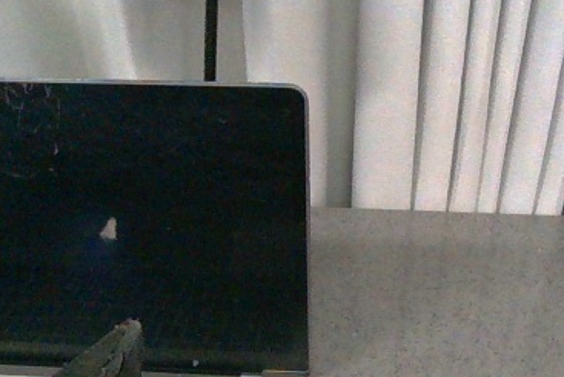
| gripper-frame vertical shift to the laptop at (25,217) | 123 mm down |
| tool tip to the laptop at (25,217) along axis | 238 mm |
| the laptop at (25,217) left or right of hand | Left |
